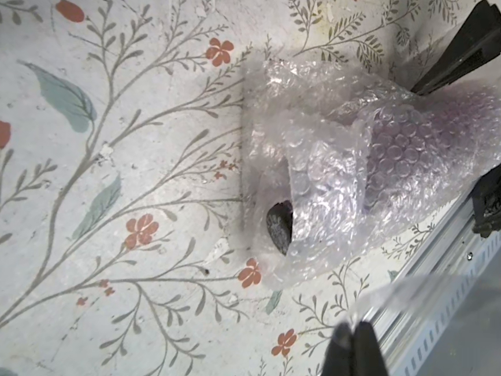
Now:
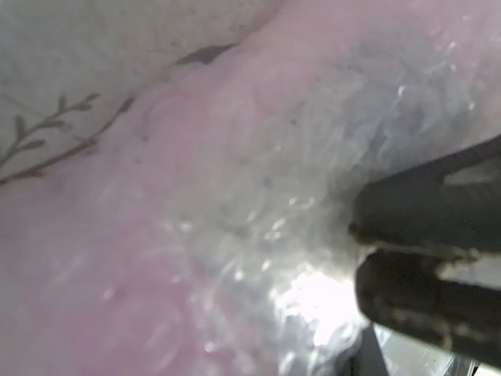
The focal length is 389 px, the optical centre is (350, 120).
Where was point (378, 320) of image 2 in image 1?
moved
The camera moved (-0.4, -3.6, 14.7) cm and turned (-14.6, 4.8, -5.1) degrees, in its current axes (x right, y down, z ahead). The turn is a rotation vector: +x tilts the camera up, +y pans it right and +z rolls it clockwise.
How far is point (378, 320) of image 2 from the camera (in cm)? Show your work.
In image 1: it moved, so can't triangulate
Estimated depth ≈ 6.5 cm
